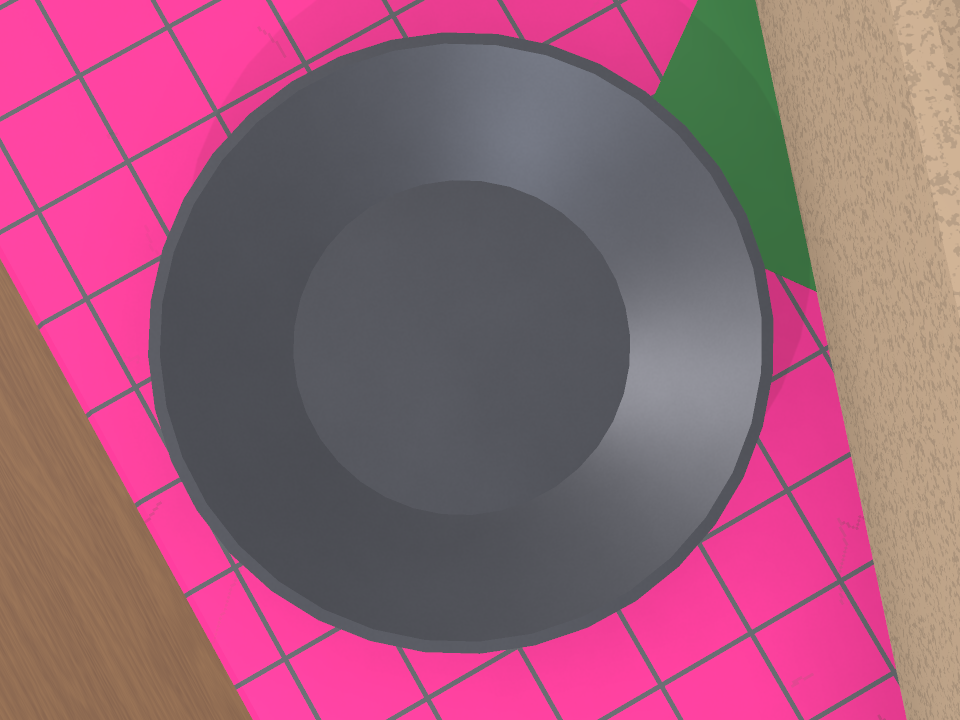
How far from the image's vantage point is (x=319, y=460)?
453mm

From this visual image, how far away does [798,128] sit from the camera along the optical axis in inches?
17.70

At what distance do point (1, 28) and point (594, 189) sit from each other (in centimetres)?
16.8

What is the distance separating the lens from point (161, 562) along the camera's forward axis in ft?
3.900

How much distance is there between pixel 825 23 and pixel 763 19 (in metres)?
0.065

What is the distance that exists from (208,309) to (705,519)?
0.138m

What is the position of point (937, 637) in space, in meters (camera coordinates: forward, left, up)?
(0.405, -0.107, -0.065)

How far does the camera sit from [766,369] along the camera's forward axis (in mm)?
438

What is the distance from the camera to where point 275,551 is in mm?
436

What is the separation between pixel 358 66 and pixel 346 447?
0.099 metres

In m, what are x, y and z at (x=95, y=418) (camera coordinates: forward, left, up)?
(0.460, 0.102, -0.016)

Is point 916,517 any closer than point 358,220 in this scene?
Yes

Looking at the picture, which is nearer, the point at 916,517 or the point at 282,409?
the point at 916,517

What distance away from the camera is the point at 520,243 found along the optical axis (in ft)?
1.513

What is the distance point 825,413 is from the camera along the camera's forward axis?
0.461 m

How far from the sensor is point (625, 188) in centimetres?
45.5

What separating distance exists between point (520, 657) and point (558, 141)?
0.447 ft

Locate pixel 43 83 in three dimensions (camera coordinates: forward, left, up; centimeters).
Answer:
(46.9, 11.9, 7.5)

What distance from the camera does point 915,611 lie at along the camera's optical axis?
16.60 inches

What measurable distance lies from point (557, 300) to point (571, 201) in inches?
1.05
